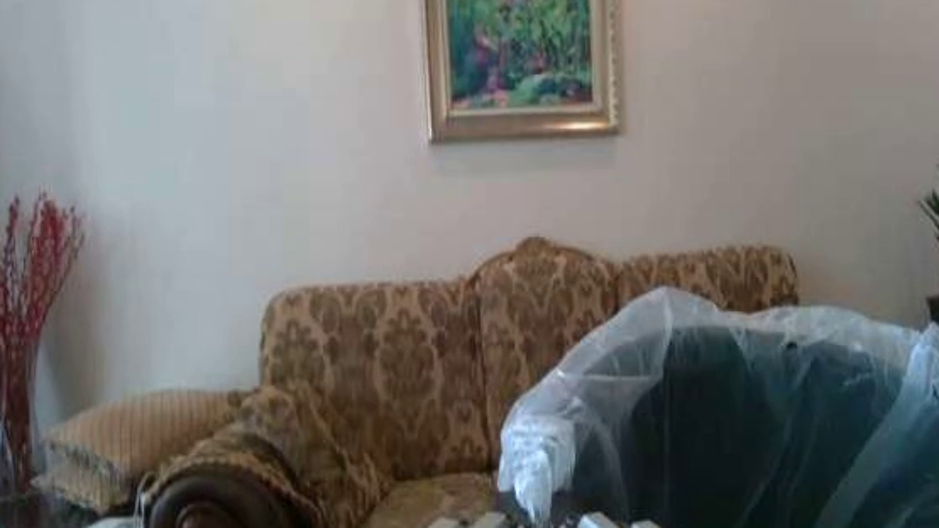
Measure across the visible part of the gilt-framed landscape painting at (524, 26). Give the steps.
Real size ≈ 79.6 cm
Opposite edges: (425, 30), (614, 23)
Apparent size = √((614 - 425)² + (30 - 23)²) = 189 px
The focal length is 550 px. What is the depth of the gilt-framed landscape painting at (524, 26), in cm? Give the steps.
Depth = focal length · real size / apparent size = 550 · 79.6 / 189 = 231.6 cm
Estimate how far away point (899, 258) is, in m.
2.635
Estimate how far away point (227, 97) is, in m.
2.077
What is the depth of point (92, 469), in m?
1.543
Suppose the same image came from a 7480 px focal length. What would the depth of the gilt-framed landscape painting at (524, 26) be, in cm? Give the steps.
Depth = focal length · real size / apparent size = 7480 · 79.6 / 189 = 3150.3 cm
